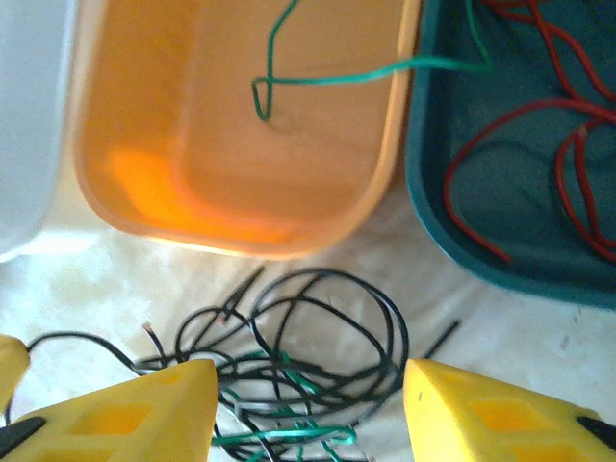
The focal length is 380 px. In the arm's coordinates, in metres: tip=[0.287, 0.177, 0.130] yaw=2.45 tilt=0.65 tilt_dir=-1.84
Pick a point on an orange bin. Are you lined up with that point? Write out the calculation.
Orange bin: pixel (180, 164)
Going straight down, the gripper lands at: (374, 328)
Error right in the image: about -0.122 m
Error up in the image: about 0.104 m
Image right, in the arm's axes = (cos(yaw), sin(yaw)) = (cos(2.45), sin(2.45)) = (-0.770, 0.638)
Image up, in the arm's axes = (-sin(yaw), cos(yaw)) = (-0.638, -0.770)
Move = error right * image right + error up * image up = -0.122 * (-0.770, 0.638) + 0.104 * (-0.638, -0.770) = (0.028, -0.158) m
Target = tip + move = (0.287, 0.177) + (0.028, -0.158) = (0.315, 0.019) m
Length of the move = sqrt(0.028^2 + (-0.158)^2) = 0.160 m
Lined up (within 0.02 m)? 0.160 >= 0.02, so no
